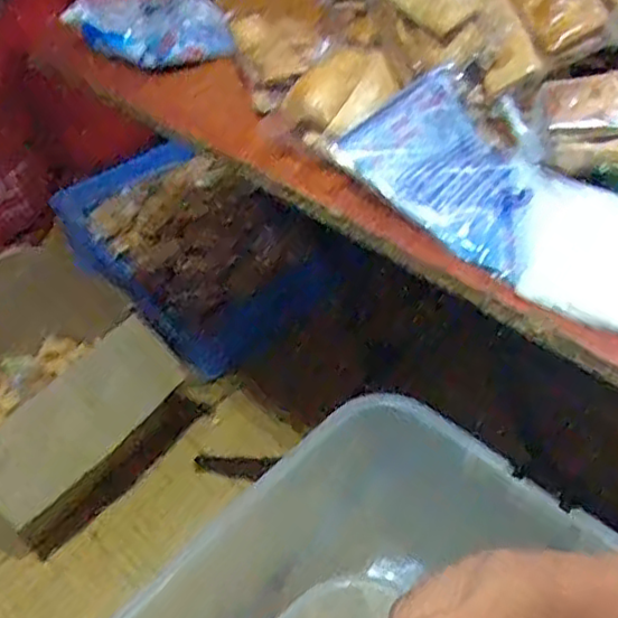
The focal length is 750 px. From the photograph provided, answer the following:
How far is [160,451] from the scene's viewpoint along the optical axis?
47.39 inches

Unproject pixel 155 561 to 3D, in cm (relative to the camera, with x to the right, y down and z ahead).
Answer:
(-23.4, 38.5, 115.4)

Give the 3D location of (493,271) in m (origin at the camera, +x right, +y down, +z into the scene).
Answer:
(0.111, -0.023, 0.444)

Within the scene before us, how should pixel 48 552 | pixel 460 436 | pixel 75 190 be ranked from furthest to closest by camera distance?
pixel 75 190 → pixel 48 552 → pixel 460 436

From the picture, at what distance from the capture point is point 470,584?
0.228m

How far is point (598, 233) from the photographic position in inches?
18.21

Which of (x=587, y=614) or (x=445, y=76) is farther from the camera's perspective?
(x=445, y=76)

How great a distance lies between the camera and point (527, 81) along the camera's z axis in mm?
498

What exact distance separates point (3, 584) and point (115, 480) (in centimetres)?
20.6

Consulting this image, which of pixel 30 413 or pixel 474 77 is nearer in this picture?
pixel 474 77

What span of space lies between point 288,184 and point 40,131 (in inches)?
41.33

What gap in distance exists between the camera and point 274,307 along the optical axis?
1.268m

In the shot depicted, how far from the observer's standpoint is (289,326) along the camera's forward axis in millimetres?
1261

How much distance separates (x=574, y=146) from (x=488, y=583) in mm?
327

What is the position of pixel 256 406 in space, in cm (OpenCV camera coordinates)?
(-8.5, 16.2, 124.1)

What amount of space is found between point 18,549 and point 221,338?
0.461 metres

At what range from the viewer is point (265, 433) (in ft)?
4.056

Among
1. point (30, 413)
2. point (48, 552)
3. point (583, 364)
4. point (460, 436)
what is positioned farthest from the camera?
point (48, 552)

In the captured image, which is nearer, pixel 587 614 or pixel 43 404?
pixel 587 614

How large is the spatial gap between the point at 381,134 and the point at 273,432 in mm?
824

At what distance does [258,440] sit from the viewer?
4.050ft

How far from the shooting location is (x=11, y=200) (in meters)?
1.469

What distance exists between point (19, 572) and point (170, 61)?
811mm
